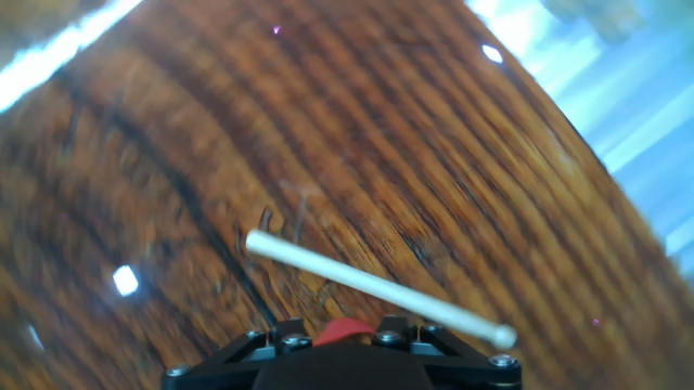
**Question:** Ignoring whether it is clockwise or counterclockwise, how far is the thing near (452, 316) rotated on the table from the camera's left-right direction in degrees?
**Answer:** 21 degrees.

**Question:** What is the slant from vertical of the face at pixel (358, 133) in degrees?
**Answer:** 90 degrees.

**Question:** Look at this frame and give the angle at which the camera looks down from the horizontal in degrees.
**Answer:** 85 degrees.

